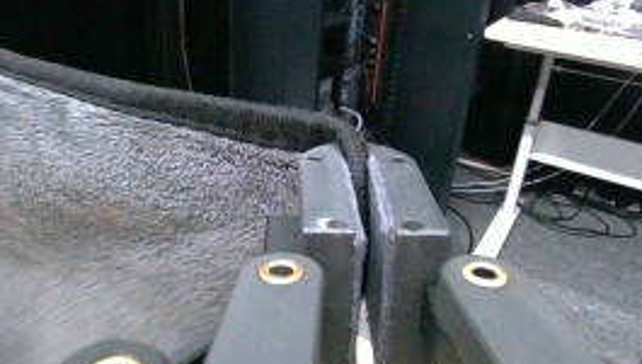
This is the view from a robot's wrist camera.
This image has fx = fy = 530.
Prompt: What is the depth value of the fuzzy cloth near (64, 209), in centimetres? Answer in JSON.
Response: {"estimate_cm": 18.0}

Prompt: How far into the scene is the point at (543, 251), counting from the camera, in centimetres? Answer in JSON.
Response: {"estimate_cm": 185.6}

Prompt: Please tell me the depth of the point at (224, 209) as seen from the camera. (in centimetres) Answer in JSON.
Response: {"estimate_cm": 16.1}

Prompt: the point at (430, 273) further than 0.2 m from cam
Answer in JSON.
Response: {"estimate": false}

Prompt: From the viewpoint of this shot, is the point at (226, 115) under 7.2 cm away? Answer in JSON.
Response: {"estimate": false}

